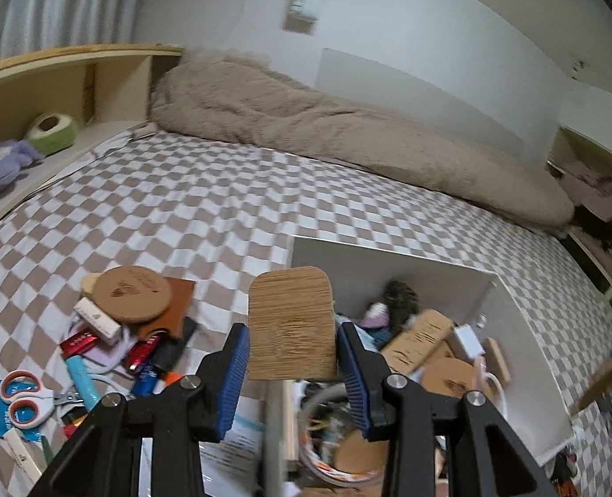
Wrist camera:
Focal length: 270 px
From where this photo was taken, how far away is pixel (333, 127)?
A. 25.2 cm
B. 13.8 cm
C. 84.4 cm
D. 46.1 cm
C.
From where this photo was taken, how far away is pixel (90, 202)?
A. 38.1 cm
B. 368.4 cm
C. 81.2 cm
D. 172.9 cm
A.
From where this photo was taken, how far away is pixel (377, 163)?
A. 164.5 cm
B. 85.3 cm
B.
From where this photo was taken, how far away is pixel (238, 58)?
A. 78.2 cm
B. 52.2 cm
A.
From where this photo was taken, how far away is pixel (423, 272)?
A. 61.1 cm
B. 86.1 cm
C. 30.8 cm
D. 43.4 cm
C.
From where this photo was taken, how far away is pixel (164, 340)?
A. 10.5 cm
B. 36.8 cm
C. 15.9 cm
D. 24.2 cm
D.
